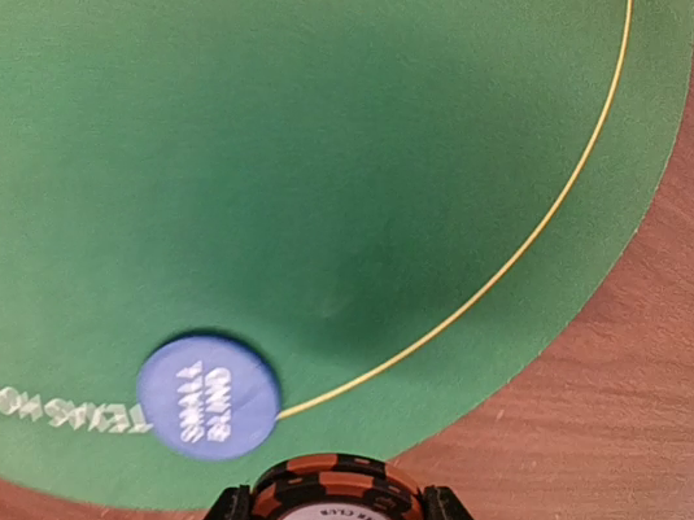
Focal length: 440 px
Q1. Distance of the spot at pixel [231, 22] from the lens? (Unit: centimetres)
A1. The camera is 11.2 cm from the spot at pixel [231, 22].

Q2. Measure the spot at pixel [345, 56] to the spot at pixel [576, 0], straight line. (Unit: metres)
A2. Around 0.085 m, point to point.

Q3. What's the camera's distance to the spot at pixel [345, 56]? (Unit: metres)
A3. Depth: 0.118 m.

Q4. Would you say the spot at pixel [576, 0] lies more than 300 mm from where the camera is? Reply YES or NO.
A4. NO

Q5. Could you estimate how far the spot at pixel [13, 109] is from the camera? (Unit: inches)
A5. About 4.3 in.

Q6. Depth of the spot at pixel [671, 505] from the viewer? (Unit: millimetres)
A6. The depth is 195 mm.

